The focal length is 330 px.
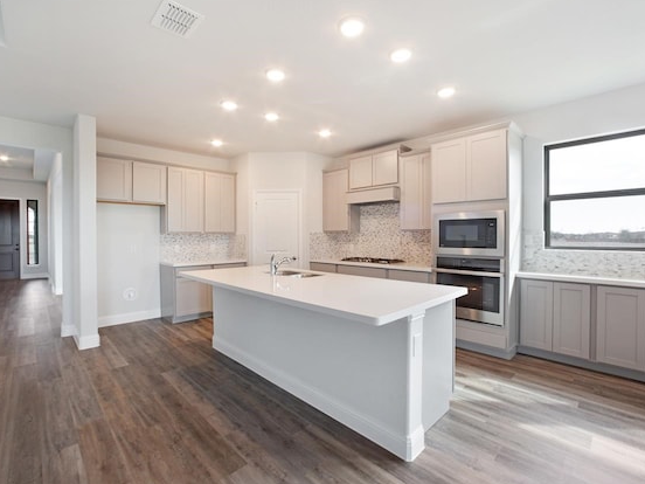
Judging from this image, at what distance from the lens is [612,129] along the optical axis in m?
3.26

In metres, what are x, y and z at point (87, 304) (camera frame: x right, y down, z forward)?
(-2.62, 0.69, 3.51)

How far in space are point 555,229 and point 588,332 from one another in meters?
1.10

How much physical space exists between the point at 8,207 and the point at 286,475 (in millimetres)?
10884

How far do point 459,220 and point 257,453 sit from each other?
2972 millimetres

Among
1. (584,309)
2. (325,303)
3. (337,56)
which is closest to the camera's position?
(325,303)

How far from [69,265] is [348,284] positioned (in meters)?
3.60

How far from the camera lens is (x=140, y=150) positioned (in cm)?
466

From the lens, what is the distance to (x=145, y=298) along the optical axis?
4.79 m

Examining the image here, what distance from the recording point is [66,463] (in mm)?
1753

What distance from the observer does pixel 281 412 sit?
2.33 m

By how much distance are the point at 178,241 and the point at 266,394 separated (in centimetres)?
338

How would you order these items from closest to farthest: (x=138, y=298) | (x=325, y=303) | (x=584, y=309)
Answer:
(x=325, y=303) < (x=584, y=309) < (x=138, y=298)

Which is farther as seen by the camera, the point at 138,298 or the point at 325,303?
the point at 138,298

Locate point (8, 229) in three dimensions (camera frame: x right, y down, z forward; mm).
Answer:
(-8503, -332, 8429)

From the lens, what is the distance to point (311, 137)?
14.6ft

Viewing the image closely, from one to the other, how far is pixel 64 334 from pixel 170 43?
12.3ft

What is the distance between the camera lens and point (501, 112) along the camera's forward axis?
12.2ft

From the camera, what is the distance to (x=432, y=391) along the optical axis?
2199 mm

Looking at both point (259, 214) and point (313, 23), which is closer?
point (313, 23)

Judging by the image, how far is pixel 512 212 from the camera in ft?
11.4

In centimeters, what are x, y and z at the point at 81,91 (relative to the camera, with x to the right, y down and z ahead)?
(-224, -139, 292)

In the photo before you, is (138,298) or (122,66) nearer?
(122,66)
